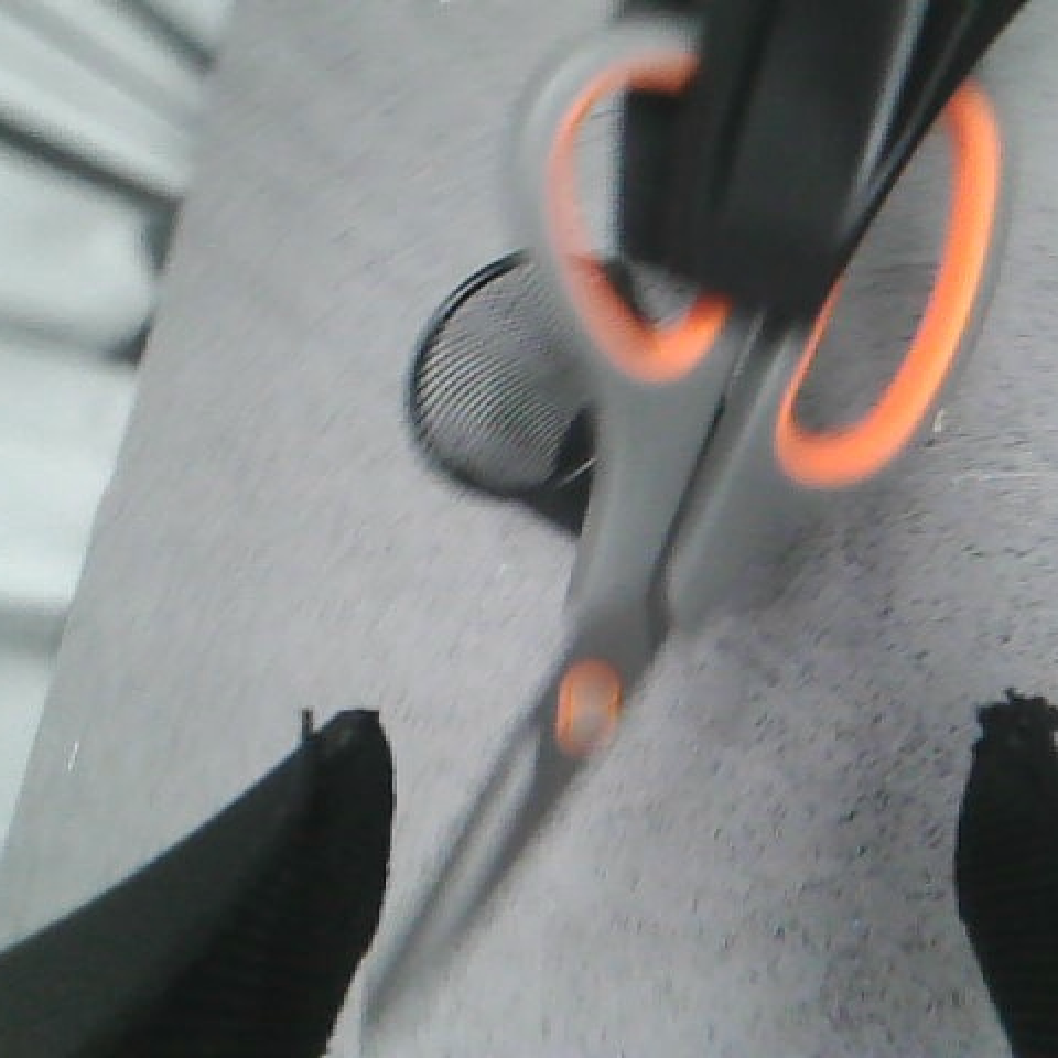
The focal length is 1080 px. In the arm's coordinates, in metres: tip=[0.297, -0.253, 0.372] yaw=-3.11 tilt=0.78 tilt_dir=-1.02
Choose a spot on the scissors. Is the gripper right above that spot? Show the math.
Scissors: pixel (710, 461)
Where the gripper would land: (1012, 824)
Offset right in the image ≈ -0.014 m
Offset up in the image ≈ 0.052 m
Image right, in the arm's axes = (cos(yaw), sin(yaw)) = (cos(-3.11), sin(-3.11)) = (-1.000, -0.032)
Image up, in the arm's axes = (-sin(yaw), cos(yaw)) = (0.032, -1.000)
Move = offset right × image right + offset up × image up = -0.014 × (-1.000, -0.032) + 0.052 × (0.032, -1.000) = (0.016, -0.052) m
Goal = tip + move = (0.297, -0.253) + (0.016, -0.052) = (0.313, -0.305) m
Distance to move = √(0.016² + (-0.052)²) = 0.054 m
Lined up (within 0.02 m)? 0.054 ≥ 0.02, so no
